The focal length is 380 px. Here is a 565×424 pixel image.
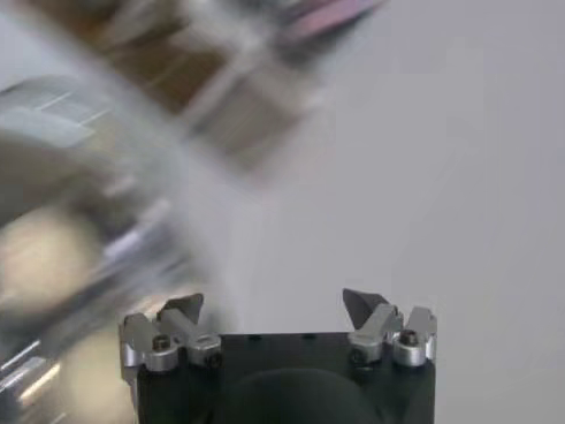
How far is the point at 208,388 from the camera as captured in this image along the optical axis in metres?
0.138

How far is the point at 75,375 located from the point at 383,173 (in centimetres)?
43.4

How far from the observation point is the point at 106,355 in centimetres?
29.1

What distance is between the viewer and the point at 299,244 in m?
0.635

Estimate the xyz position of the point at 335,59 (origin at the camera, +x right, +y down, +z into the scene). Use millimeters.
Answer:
(90, -261, 657)

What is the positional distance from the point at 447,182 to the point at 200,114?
1.635 feet

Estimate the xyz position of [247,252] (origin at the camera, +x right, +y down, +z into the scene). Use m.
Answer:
(-0.066, 0.078, 0.719)

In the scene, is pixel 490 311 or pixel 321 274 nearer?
pixel 490 311

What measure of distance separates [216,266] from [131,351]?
1.646 ft

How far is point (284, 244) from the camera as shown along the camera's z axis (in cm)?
67.4

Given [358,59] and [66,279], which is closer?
[66,279]

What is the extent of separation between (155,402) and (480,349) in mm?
377

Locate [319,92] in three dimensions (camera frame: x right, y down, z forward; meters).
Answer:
(0.064, -0.209, 0.674)

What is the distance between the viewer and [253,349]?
165 millimetres

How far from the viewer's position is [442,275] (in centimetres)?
45.8

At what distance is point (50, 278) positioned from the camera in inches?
11.49

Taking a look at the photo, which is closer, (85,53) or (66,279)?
(66,279)

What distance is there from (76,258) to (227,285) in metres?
0.359

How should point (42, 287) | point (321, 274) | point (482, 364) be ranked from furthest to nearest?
1. point (321, 274)
2. point (482, 364)
3. point (42, 287)

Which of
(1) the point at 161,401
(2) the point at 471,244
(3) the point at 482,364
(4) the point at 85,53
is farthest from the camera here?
(4) the point at 85,53

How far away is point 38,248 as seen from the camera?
0.290m

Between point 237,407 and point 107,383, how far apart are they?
0.200m

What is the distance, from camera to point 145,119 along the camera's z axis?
0.728 metres
